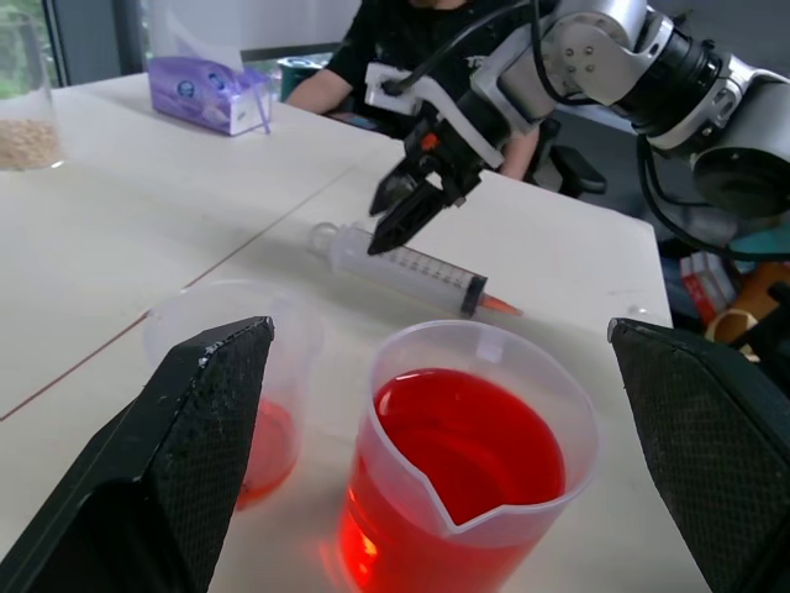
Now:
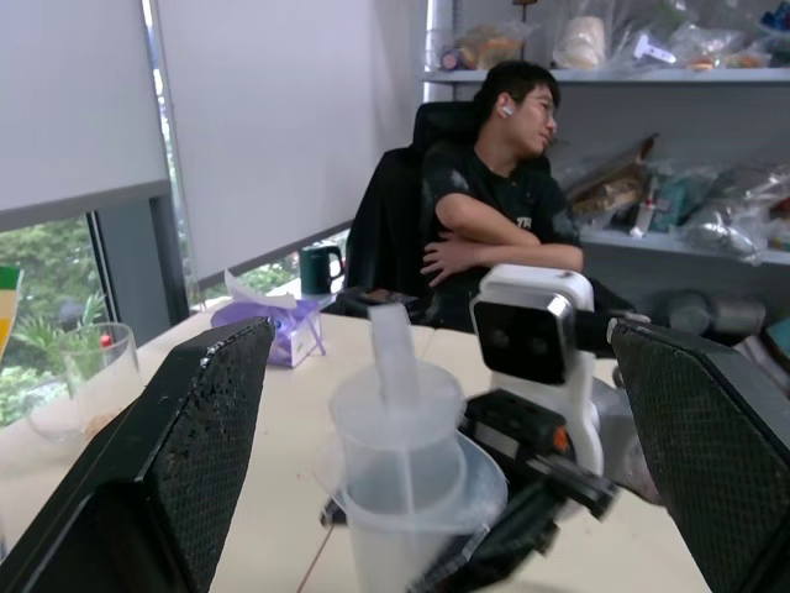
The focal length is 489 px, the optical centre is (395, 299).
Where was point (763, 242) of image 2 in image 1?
hidden
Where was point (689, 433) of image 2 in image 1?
on the gripper
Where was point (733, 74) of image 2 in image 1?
out of view
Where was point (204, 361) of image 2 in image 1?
on the gripper
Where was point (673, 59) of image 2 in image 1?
out of view
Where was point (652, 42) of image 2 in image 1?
out of view
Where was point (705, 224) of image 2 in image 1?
hidden
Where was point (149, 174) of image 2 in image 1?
out of view
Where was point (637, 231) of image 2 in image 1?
hidden
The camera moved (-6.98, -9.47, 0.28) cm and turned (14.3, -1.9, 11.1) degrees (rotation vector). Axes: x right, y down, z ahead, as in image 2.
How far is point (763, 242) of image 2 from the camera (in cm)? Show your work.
Same point in image 1: hidden, so can't triangulate
Depth: about 129.6 cm
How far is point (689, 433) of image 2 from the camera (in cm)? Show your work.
Same point in image 1: it moves with the camera, so can't triangulate
Depth: about 7.6 cm
